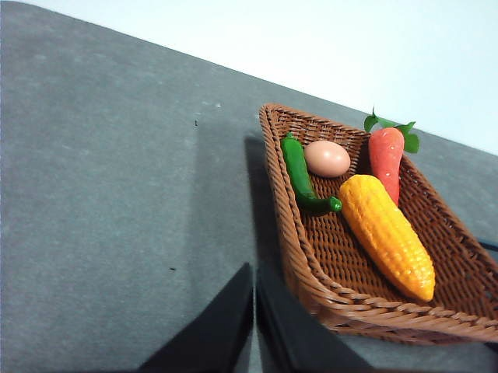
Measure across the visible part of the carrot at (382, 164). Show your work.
Physical size ≈ 3.2 cm
Endpoints: (371, 163), (399, 166)
Size in the image = sqrt((399 - 371)^2 + (166 - 163)^2) = 28 px
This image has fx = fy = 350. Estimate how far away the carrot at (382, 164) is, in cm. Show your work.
Depth = focal length * physical size / size in the image = 350 * 3.2 / 28 = 40.0 cm
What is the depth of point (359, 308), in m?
0.208
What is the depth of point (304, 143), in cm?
45.3
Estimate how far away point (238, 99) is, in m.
0.593
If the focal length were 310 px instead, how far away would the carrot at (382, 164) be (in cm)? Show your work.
Depth = focal length * physical size / size in the image = 310 * 3.2 / 28 = 35.4 cm
